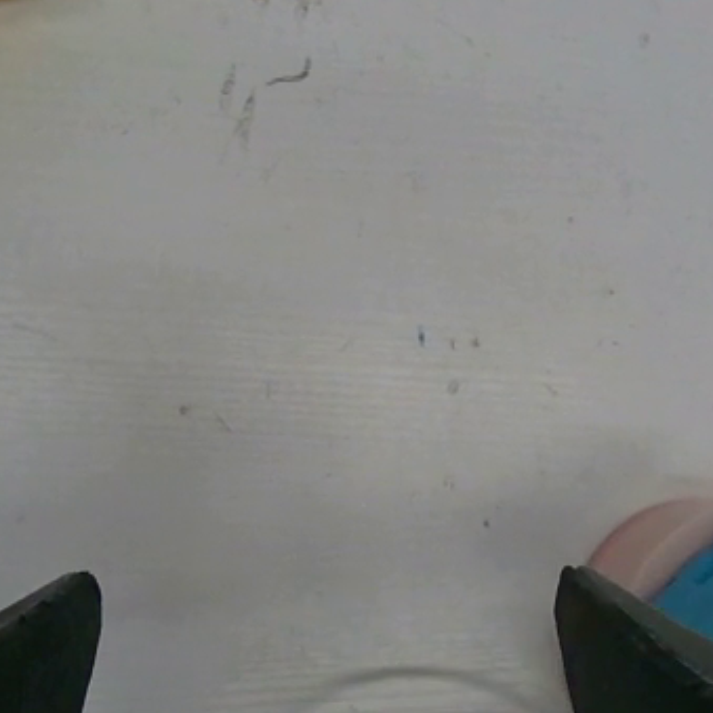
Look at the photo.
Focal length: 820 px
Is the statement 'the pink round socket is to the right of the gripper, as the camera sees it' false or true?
true
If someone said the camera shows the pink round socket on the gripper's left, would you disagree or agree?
disagree
